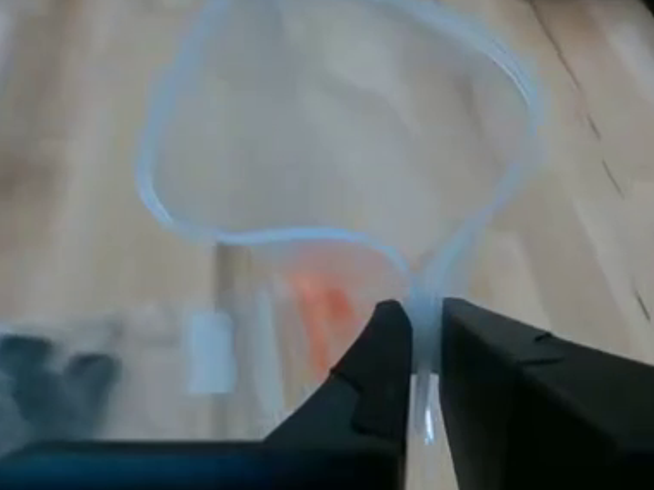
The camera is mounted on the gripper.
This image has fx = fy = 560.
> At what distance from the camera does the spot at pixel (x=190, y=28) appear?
Approximately 433 millimetres
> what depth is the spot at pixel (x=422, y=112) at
Approximately 381 millimetres
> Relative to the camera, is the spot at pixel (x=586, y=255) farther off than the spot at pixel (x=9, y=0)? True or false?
False
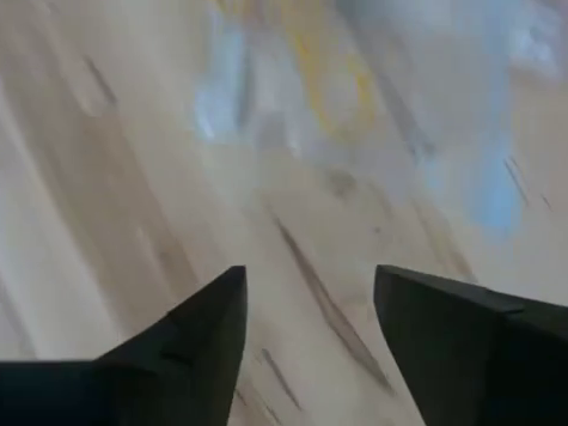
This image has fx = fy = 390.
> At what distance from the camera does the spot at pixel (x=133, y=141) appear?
Approximately 192 millimetres
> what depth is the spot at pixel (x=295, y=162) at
Approximately 183 millimetres
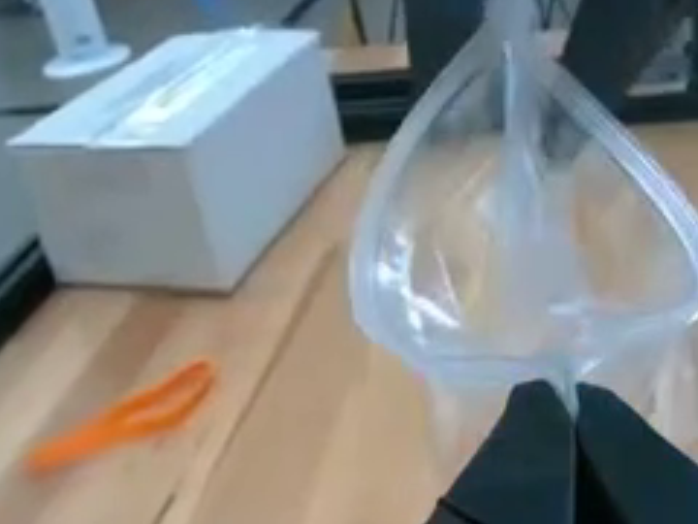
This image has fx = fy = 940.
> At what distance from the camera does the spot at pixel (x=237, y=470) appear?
Approximately 362 millimetres
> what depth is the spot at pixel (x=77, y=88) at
Approximately 3140 millimetres
